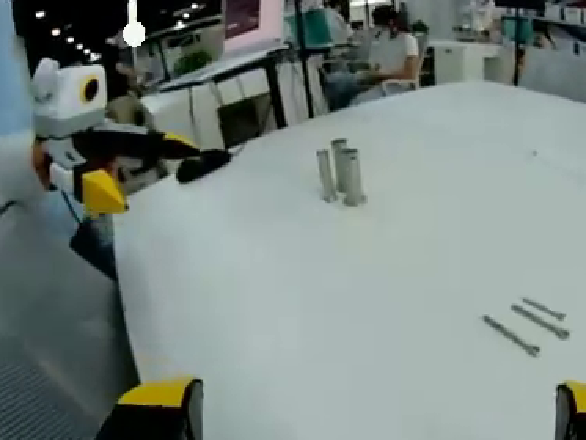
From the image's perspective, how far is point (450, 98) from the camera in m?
0.780

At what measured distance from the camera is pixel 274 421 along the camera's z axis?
0.183 metres

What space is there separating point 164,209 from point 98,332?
24.5 cm

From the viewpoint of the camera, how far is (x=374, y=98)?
6.871 ft

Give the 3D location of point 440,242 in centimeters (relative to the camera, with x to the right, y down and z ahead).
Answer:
(14.0, 2.1, 29.3)

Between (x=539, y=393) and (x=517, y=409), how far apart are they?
0.065 ft

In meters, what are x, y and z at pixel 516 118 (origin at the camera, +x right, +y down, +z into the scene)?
(0.472, -0.235, 0.583)

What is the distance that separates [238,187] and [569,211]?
45.2 centimetres

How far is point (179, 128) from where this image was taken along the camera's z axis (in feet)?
6.394

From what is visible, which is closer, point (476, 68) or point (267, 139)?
point (267, 139)

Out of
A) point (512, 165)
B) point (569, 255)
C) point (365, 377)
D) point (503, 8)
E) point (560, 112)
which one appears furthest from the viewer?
point (503, 8)

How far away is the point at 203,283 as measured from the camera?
0.321m

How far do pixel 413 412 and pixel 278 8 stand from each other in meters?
0.861

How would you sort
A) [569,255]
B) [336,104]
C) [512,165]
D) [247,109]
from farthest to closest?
1. [247,109]
2. [336,104]
3. [512,165]
4. [569,255]

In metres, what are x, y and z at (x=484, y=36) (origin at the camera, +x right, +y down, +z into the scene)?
(2.353, -2.508, 3.372)

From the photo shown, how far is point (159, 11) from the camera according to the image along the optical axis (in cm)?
414.6

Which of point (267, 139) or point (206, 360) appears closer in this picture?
point (206, 360)

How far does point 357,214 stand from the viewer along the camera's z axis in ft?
1.203

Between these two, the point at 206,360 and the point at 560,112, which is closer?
the point at 206,360

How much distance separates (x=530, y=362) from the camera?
16.4 centimetres

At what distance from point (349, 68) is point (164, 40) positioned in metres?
3.588

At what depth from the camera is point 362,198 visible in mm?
383

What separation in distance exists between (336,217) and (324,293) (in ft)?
0.383
